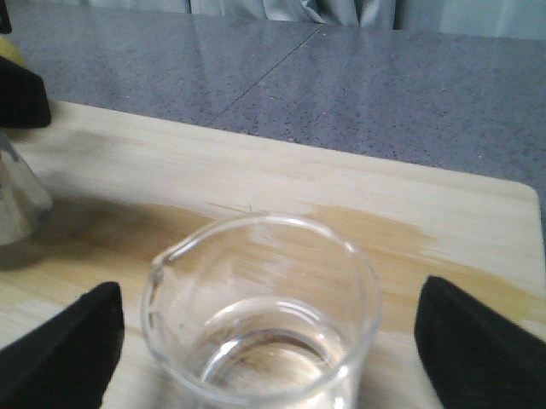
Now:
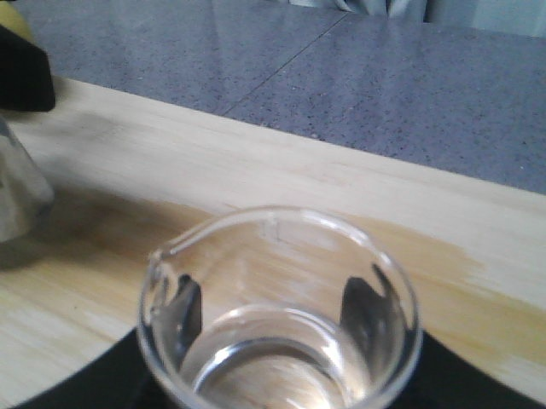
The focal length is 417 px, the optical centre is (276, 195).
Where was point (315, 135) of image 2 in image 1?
[291, 139]
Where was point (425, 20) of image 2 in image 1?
[394, 27]
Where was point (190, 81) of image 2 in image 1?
[174, 97]
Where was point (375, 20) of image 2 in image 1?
[348, 30]
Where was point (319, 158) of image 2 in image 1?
[292, 158]
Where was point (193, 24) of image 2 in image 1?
[176, 44]
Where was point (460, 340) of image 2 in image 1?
[413, 302]
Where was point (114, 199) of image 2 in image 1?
[107, 204]
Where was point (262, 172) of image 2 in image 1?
[240, 173]
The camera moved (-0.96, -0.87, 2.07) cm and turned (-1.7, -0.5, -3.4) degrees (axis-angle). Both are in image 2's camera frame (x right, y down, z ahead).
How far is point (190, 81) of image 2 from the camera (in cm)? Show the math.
Match in image 1: (174, 97)
Lens distortion: small
Without the rotation = (174, 97) rotated by (1.7, 0.5, 3.4) degrees = (183, 78)
Parallax in x = 183 - 190 = -7 px, too small to triangulate
Depth ~ 34.3 cm
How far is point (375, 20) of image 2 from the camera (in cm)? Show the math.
Match in image 1: (348, 30)
Lens distortion: small
Without the rotation = (348, 30) rotated by (1.7, 0.5, 3.4) degrees = (363, 20)
Parallax in x = 363 - 375 = -12 px
Pixels from centre = 363 - 276 = 87 px
Depth = (focal length * move right - pixels from centre * move ahead) / parallax = (417 * (-0.96) - 87 * 2.07) / (-12) = (-400.32 - 180.09) / (-12) = -580.41 / (-12) = 48.4 cm
